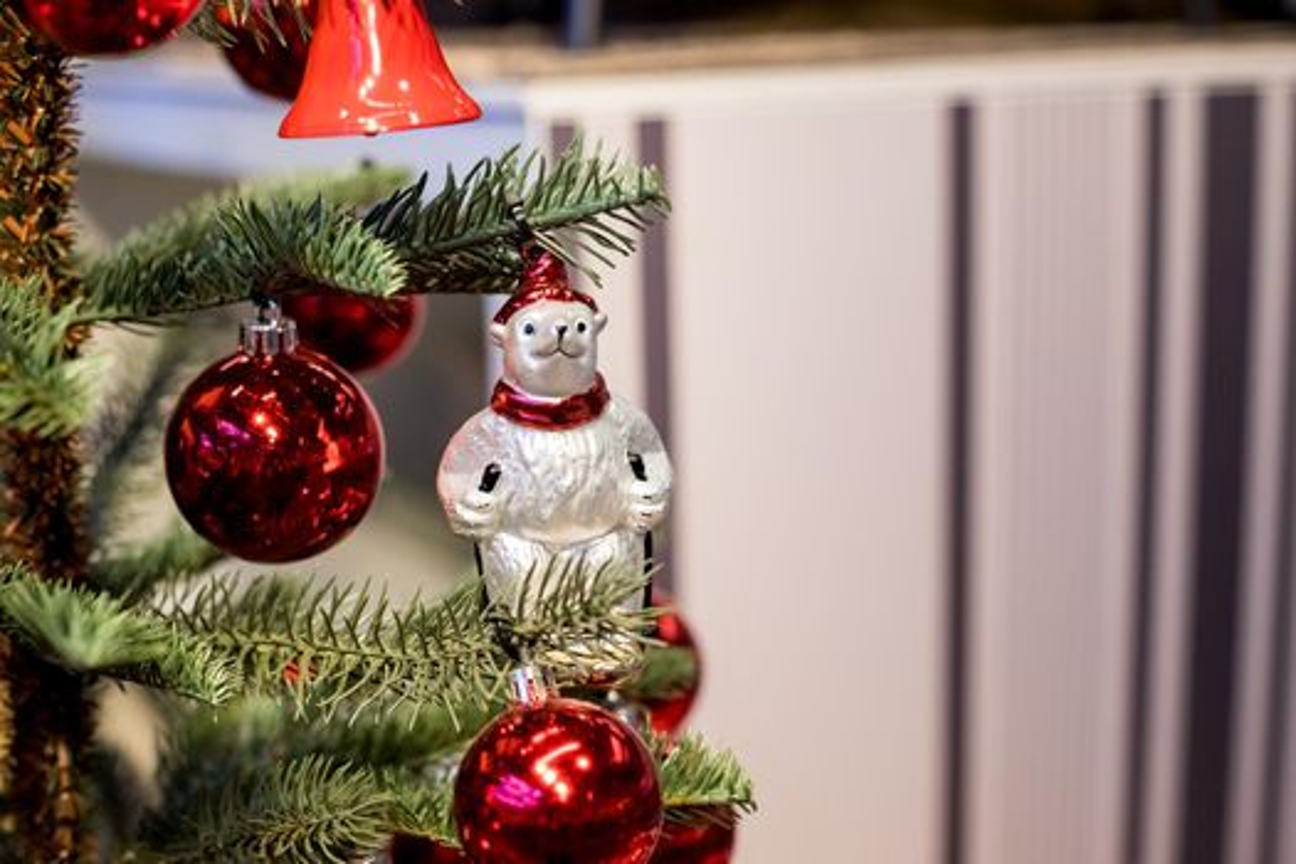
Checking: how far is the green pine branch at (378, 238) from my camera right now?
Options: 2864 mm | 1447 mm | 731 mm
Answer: 731 mm
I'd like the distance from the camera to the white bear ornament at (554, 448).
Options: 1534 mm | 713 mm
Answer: 713 mm
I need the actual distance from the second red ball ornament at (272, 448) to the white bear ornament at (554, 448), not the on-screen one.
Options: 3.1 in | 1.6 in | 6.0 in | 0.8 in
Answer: 3.1 in
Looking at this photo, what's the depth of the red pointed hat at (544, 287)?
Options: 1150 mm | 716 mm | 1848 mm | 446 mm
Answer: 716 mm
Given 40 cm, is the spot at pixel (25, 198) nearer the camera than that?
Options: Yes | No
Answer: No
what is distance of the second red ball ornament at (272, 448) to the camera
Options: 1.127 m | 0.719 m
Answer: 0.719 m
